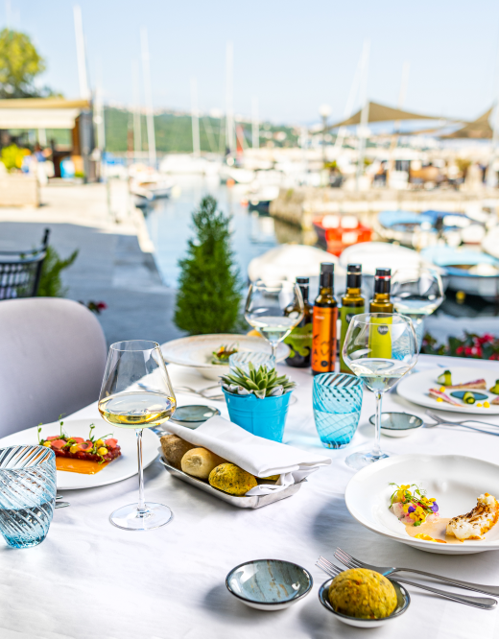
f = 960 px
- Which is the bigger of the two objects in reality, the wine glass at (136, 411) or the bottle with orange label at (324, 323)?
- the wine glass
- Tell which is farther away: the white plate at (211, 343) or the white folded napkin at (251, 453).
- the white plate
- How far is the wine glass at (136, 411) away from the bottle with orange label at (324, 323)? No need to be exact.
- 2ft
